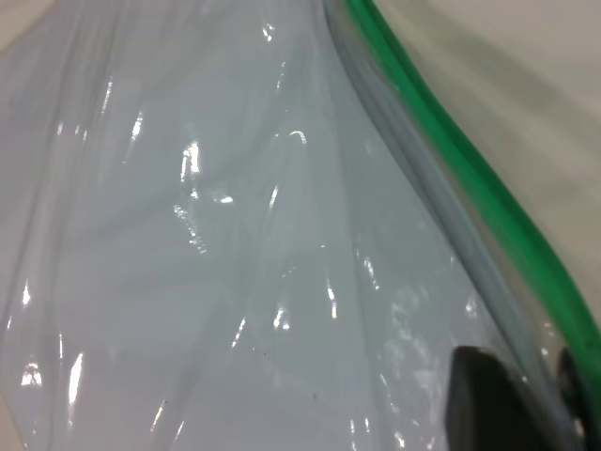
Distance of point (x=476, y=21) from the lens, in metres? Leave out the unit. 0.220
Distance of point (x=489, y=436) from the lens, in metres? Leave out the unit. 0.089
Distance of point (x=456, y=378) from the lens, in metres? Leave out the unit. 0.115
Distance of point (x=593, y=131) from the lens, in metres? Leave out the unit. 0.189
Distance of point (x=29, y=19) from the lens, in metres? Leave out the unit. 0.308
